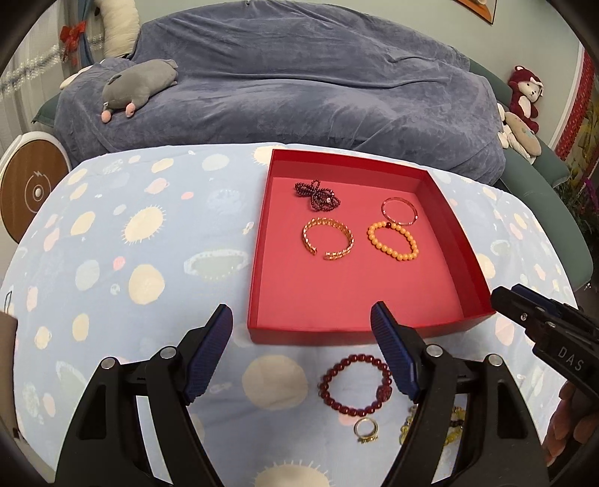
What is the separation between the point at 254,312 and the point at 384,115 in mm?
867

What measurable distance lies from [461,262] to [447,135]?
2.813 feet

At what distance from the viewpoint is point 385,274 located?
0.800 ft

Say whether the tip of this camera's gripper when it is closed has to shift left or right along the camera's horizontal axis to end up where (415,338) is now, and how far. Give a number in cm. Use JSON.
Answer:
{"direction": "right", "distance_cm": 4.8}

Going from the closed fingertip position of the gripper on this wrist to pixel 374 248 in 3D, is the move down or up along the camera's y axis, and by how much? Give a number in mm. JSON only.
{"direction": "up", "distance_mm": 28}

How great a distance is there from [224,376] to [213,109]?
2.667ft

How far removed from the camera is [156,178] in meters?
0.31

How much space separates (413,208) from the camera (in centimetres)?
31.7

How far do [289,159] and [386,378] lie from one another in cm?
28.8

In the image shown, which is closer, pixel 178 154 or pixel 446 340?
pixel 446 340

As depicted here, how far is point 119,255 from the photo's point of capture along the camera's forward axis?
8.59 inches

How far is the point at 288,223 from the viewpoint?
275mm

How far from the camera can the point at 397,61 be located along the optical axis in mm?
880

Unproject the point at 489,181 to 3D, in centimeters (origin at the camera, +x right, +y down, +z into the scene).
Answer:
(99.5, -32.2, 87.2)

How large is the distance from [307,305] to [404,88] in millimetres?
1229

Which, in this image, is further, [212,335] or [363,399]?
[363,399]

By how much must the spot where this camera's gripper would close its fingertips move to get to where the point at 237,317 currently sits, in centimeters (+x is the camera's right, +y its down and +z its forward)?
(-5.7, 3.3, 6.8)

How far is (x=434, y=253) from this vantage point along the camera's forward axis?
0.886ft

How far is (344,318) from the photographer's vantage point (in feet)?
0.68

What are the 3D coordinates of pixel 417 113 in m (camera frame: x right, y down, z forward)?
(0.514, -0.566, 0.793)

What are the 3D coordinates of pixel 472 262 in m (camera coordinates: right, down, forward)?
(0.200, 0.023, 0.213)

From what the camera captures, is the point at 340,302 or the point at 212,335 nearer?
the point at 212,335

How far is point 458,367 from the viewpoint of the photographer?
0.209 ft

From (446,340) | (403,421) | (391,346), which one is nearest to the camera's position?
(391,346)

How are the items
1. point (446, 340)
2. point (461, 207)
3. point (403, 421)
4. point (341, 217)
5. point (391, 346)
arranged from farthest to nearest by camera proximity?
point (461, 207), point (341, 217), point (446, 340), point (403, 421), point (391, 346)

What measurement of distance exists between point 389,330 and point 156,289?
0.716 feet

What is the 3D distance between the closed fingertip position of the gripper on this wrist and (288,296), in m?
0.09
